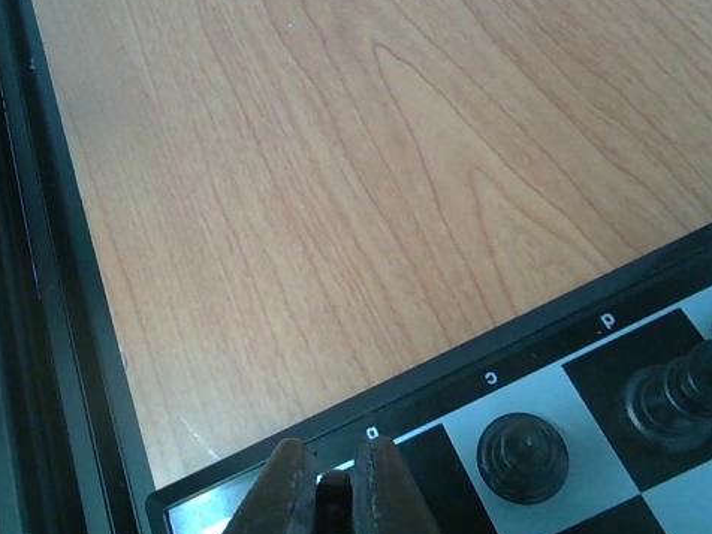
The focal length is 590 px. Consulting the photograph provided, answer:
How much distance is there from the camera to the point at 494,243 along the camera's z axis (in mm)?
174

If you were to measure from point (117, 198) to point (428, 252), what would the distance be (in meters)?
0.112

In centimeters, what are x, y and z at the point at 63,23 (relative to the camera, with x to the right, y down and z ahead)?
(-12.7, -10.6, 24.7)

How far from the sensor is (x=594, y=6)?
0.201 m

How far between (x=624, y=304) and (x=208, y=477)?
0.364ft

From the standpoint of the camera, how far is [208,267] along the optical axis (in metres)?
0.188

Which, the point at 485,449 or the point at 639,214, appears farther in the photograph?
the point at 639,214

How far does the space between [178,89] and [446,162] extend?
0.352 feet

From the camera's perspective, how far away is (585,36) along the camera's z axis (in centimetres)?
19.7

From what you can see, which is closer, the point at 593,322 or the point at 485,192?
the point at 593,322

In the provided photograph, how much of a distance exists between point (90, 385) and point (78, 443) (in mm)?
20

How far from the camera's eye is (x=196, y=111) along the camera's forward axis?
214 millimetres

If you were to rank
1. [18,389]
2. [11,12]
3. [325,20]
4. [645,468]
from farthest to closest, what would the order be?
[11,12] > [325,20] > [18,389] > [645,468]

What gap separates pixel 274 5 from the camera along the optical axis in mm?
229

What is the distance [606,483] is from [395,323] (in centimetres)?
6.7

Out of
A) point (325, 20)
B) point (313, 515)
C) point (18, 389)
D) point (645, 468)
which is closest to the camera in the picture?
point (313, 515)

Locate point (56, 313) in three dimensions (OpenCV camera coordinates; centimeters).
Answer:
(-11.4, 1.8, 21.7)

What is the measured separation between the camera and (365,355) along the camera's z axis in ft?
0.550

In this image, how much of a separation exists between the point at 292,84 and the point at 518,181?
0.088m

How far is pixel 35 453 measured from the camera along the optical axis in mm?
184

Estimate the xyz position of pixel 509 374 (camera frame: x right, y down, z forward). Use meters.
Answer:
(0.037, 0.026, 0.142)

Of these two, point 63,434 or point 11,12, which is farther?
point 11,12

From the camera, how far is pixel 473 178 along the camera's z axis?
0.602 feet
